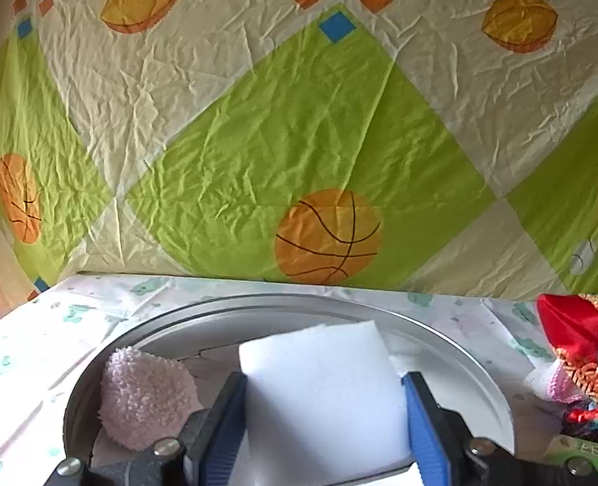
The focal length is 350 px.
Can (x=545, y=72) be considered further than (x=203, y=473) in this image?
Yes

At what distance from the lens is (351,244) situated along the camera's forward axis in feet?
1.557

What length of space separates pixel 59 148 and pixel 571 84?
0.807m

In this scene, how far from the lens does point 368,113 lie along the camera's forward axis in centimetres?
41.8

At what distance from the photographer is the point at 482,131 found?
1.359ft

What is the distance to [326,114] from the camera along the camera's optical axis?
1.385 feet

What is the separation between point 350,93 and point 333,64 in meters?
0.045

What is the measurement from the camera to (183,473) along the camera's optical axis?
0.065 metres

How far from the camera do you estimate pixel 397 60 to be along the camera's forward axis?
398 mm

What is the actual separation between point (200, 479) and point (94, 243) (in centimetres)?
53.2

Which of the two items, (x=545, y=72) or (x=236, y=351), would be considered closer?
(x=236, y=351)

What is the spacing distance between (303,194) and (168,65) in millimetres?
268

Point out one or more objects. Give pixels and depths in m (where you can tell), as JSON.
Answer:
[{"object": "green packet", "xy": [593, 457]}, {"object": "white sponge block", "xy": [323, 404], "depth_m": 0.101}, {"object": "pouch", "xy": [596, 353], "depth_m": 0.110}, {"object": "round metal tin", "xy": [493, 392], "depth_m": 0.172}, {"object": "pink fluffy ball", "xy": [145, 401], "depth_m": 0.182}, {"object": "basketball-print sheet", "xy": [323, 131], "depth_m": 0.428}]

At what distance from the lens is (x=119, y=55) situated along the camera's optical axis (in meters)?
0.409

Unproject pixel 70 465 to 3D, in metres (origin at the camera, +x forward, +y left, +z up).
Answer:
(0.059, 0.060, -0.052)

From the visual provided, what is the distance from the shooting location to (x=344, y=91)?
0.413 m

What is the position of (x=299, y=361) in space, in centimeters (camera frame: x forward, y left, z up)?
(11.3, 0.0, -4.0)

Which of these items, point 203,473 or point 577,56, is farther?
point 577,56
